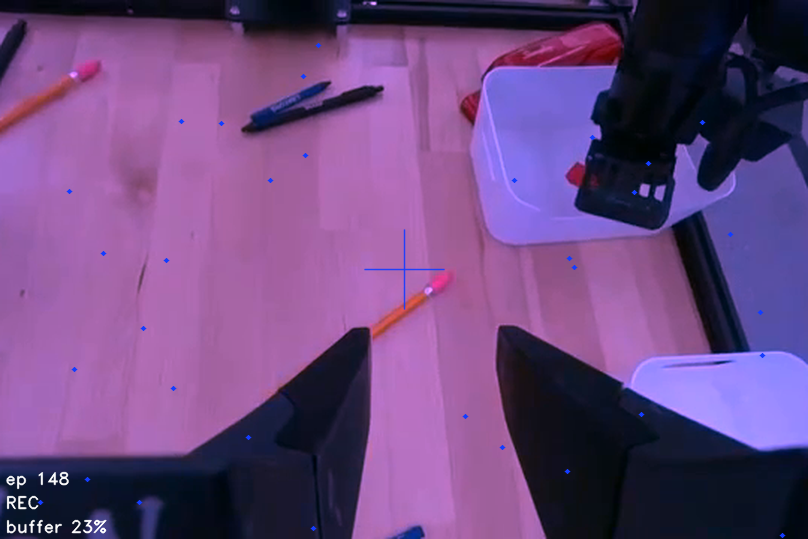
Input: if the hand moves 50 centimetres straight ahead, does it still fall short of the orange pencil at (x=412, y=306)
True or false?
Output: false
